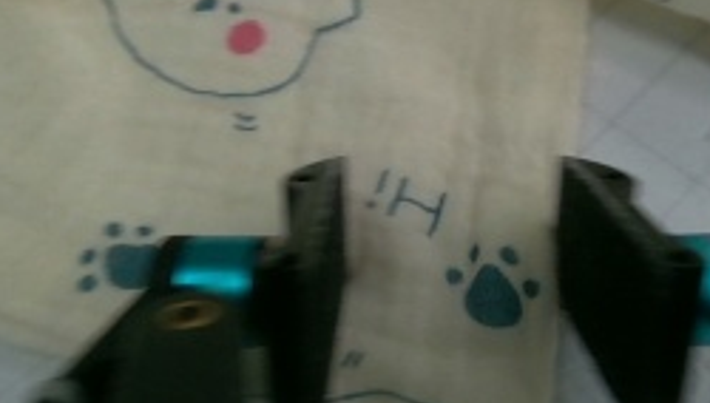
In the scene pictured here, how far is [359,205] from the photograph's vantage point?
0.318ft

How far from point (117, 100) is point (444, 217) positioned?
0.062m

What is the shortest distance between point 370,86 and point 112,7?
0.182 feet

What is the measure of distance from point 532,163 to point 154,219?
0.061 m

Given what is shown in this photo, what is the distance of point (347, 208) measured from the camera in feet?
0.315

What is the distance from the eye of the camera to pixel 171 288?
0.239ft

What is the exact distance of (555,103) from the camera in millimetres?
106

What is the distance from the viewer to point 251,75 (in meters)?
0.114

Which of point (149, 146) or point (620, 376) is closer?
point (620, 376)

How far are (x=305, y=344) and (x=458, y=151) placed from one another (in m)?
0.044

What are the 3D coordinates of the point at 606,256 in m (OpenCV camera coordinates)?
(0.032, 0.007, 0.076)

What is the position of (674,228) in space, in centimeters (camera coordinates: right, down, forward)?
(5.9, 0.5, 11.0)

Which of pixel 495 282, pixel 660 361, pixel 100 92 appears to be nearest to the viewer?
pixel 660 361

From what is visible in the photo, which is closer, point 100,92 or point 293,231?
point 293,231

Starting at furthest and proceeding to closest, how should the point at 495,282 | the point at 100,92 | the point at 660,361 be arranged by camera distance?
the point at 100,92 > the point at 495,282 > the point at 660,361

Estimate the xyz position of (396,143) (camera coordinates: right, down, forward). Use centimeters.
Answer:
(0.7, -1.0, 10.1)

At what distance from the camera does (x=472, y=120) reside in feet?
0.343

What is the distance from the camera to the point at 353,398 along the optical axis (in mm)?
94

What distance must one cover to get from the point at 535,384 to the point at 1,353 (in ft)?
0.265

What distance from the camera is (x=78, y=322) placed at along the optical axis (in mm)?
92

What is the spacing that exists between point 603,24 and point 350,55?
0.060 m

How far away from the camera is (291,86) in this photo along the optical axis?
112mm

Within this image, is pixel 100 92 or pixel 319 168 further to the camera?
pixel 100 92
